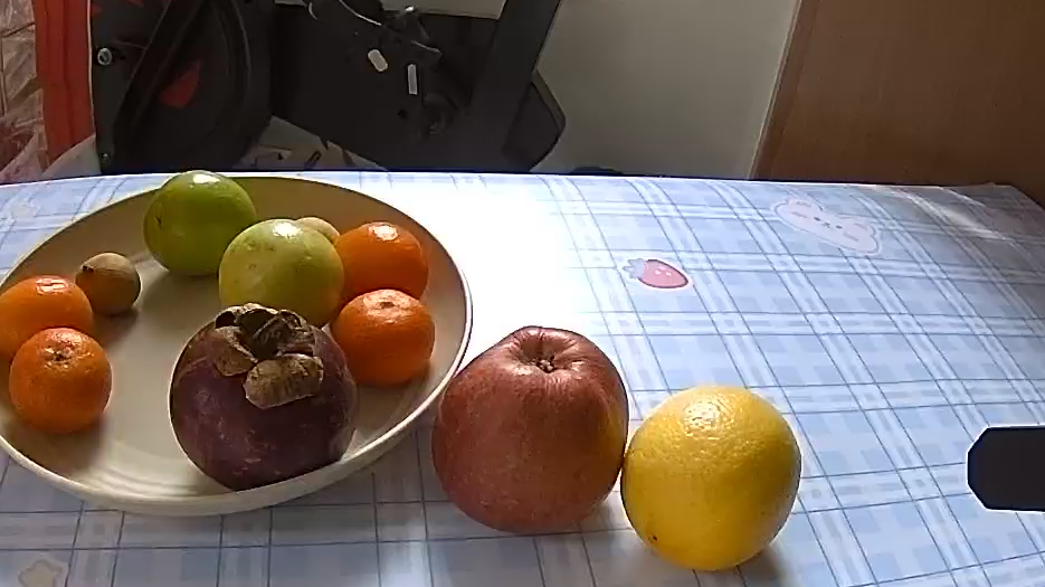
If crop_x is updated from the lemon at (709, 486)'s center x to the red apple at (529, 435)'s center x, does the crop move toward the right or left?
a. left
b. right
a
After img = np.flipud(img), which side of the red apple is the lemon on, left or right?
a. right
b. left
a
